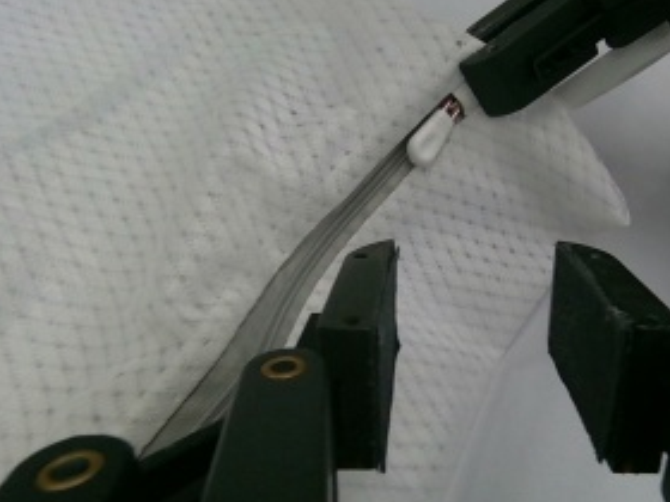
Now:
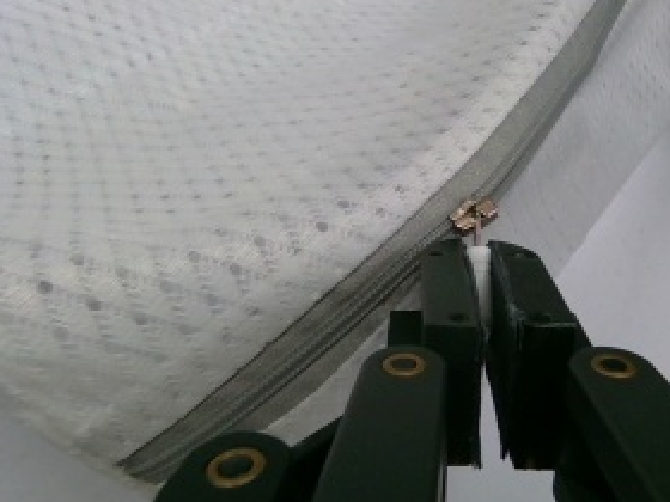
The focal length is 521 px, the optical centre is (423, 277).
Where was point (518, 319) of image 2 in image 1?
on the gripper
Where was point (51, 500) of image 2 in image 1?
out of view
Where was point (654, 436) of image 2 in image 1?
on the gripper
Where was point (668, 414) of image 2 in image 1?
on the gripper
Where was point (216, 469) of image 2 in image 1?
on the gripper
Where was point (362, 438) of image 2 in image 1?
on the gripper
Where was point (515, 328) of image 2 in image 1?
on the gripper
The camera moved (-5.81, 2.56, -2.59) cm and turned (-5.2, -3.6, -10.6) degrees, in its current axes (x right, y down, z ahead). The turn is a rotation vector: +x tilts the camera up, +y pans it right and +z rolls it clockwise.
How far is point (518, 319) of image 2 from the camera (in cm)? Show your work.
Match in image 1: it moves with the camera, so can't triangulate
Estimated depth: about 7.9 cm
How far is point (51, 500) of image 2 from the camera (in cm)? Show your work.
Match in image 1: out of view, so can't triangulate
Estimated depth: about 11.5 cm
